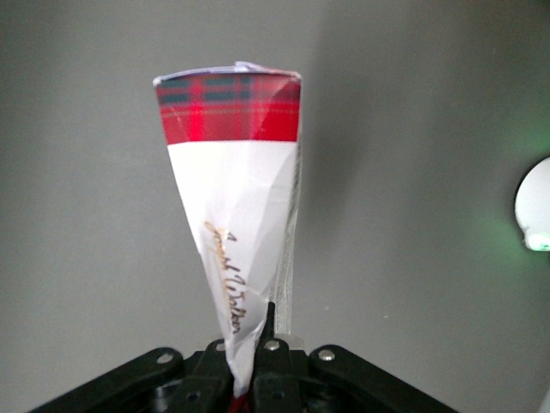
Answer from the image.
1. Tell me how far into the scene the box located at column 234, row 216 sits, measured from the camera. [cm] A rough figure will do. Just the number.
10
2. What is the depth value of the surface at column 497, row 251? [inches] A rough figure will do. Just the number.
23
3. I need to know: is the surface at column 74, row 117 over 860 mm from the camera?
nope
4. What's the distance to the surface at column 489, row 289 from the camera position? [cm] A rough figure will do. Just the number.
61
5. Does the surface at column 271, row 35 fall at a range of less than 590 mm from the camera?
yep
